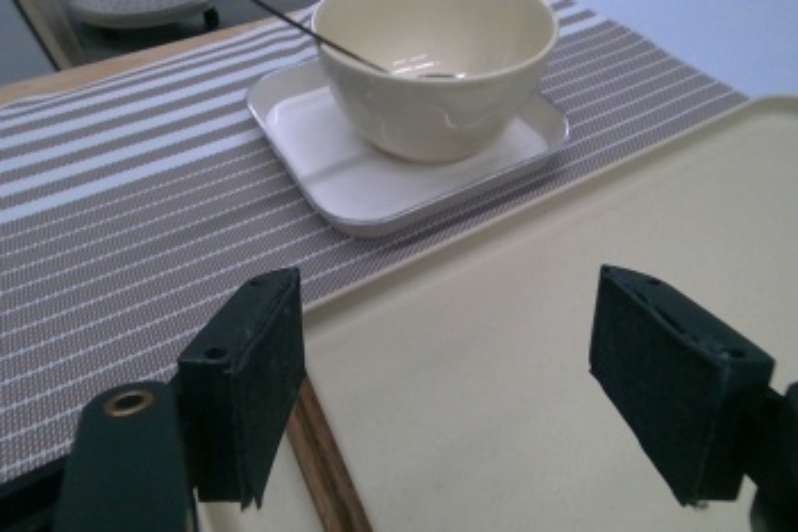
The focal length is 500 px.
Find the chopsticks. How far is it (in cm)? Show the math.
Pixel: (330, 483)
Endpoints: (306, 477), (342, 462)
Size in the image = sqrt((342 - 306)**2 + (477 - 462)**2) = 39 px
Actual size ~ 1.3 cm
Depth = focal length * actual size / size in the image = 500 * 1.3 / 39 = 16.7 cm
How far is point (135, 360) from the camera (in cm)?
20.2
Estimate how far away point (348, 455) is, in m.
0.175
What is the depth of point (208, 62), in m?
0.351
